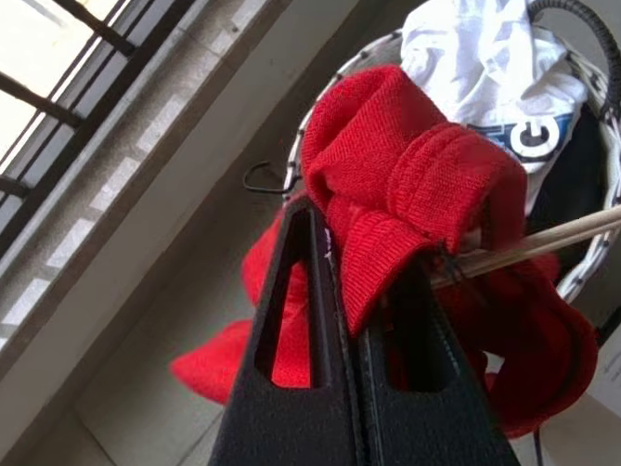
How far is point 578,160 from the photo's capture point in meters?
0.62

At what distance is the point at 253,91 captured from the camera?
3.190 feet

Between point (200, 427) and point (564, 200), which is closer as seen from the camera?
point (564, 200)

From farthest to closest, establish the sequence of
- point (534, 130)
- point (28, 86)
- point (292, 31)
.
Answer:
point (292, 31) > point (28, 86) > point (534, 130)

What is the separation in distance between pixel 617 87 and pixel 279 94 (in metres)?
0.58

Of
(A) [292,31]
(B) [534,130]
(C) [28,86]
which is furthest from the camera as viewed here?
(A) [292,31]

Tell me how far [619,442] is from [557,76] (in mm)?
376

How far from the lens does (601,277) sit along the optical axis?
0.88m

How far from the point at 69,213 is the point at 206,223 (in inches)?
10.75

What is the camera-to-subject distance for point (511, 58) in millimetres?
624

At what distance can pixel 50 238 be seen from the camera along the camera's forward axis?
2.945 ft

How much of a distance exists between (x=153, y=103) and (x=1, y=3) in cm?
24.5

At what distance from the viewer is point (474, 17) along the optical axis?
64.9 cm

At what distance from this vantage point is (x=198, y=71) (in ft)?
2.85

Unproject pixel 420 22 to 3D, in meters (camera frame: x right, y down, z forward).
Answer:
(0.122, -0.235, 0.675)

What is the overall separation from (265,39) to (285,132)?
0.24 meters

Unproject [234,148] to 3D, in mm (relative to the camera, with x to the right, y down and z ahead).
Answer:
(-132, -144, 1027)

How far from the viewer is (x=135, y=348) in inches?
44.34

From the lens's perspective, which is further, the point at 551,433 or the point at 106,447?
the point at 106,447

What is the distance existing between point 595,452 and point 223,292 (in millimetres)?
657

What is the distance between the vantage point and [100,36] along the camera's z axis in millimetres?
798

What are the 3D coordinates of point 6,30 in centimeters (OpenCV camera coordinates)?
(-37.5, -25.0, 71.8)

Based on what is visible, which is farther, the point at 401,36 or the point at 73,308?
the point at 73,308
